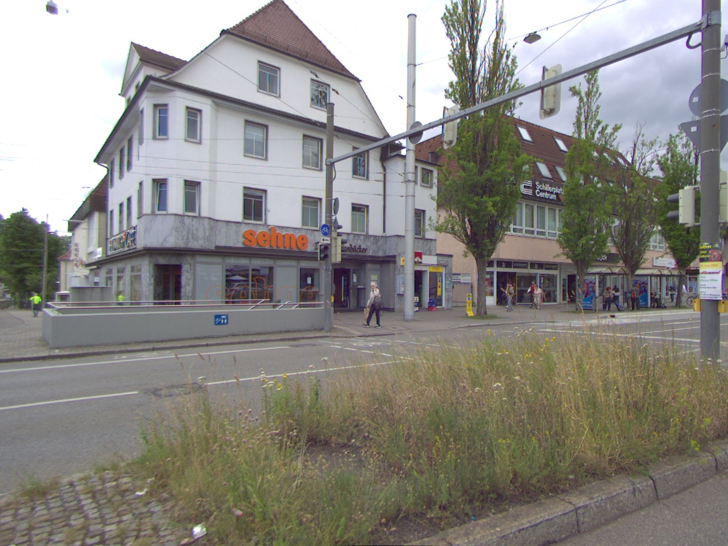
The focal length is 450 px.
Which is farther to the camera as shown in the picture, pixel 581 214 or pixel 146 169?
pixel 581 214

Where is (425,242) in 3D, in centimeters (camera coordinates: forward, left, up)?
(2607, -365, 170)

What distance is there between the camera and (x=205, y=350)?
10.6m

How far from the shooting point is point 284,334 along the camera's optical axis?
13.9 metres

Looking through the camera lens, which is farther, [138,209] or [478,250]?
[478,250]

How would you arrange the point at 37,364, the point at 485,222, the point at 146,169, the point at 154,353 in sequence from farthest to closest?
the point at 485,222
the point at 146,169
the point at 154,353
the point at 37,364

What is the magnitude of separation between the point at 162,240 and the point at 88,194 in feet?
72.8

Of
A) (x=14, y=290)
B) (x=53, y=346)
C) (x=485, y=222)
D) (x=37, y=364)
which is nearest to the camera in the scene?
(x=37, y=364)

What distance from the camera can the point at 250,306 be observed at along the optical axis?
1806 centimetres

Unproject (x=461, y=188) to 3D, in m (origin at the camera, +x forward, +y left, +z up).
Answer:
(21.03, -4.63, 3.84)

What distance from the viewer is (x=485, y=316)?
20017mm

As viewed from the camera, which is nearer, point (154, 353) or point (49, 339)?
point (154, 353)

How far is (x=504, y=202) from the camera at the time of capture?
71.4 feet

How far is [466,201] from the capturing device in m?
20.0

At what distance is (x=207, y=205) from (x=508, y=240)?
1921 centimetres

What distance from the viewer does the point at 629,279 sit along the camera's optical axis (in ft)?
99.3

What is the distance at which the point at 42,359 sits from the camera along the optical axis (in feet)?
32.0

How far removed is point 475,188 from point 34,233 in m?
83.0

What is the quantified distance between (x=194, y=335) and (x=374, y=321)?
258 inches

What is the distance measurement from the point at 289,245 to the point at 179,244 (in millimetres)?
5149

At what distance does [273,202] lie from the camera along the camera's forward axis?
2172 centimetres

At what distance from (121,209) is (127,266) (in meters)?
4.01

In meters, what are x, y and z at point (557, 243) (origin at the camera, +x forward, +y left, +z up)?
(32.35, -14.31, 2.10)
